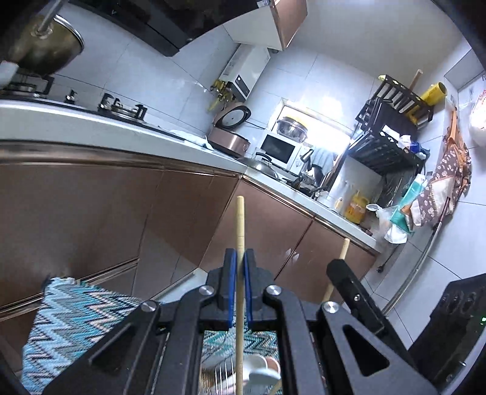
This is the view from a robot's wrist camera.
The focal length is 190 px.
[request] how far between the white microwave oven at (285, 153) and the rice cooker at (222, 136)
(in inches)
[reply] 19.9 inches
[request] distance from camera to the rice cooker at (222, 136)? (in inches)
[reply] 51.7 inches
